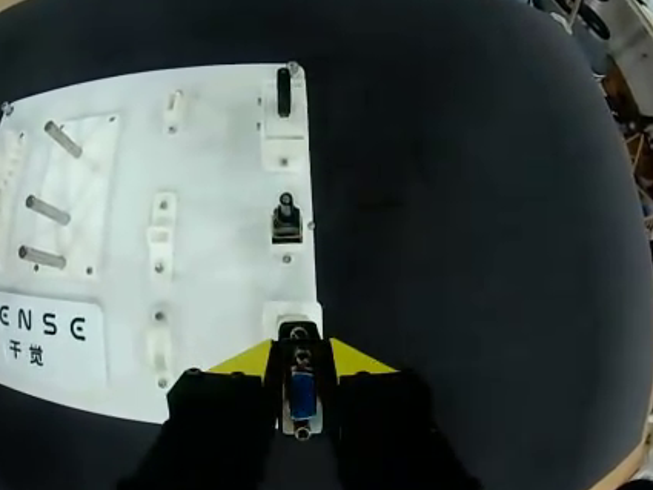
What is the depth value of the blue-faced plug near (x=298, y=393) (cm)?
Roughly 10.0 centimetres.

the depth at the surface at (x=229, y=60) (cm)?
Roughly 22.0 centimetres.

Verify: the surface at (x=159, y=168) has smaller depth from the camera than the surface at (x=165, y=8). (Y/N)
Y.

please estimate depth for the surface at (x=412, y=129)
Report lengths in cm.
Roughly 23.0 centimetres.

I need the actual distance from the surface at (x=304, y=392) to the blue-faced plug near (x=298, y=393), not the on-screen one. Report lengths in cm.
Roughly 0.2 centimetres.

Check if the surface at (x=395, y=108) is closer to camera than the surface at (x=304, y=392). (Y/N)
N.

